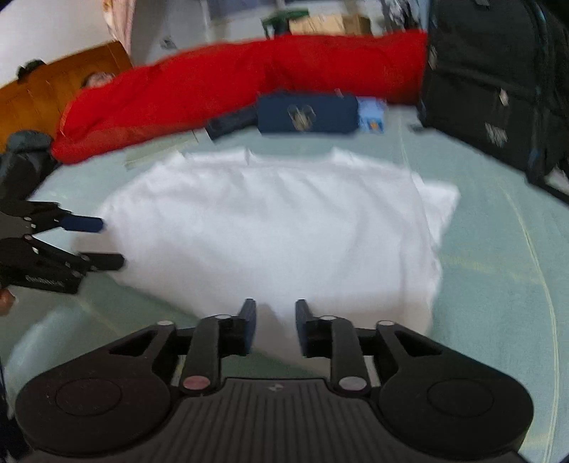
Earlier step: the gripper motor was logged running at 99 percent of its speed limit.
Tell me the distance between the camera and the spot at pixel (70, 282). No need to be exact.
approx. 6 inches
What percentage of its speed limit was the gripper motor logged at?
It was logged at 99 percent.
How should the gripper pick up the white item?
Pinch an edge and lift gently
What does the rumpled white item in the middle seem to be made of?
Soft fabric
the depth at the pale green mat at pixel (498, 249)? No need to be exact.
approx. 7 inches
Tell me if the spot at pixel (139, 172) is nearer to the camera than 10 inches. True or false?
false
I want to know how far the spot at pixel (445, 391) is from the camera. No need to be exact.
approx. 2 inches
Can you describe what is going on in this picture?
A black gripper is over a greenish-grey surface with a rumpled white cloth on it, with red fabric and dark objects behind and another black gripper at the left.
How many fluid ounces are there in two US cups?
There are 16 US fluid ounces in two US cups.
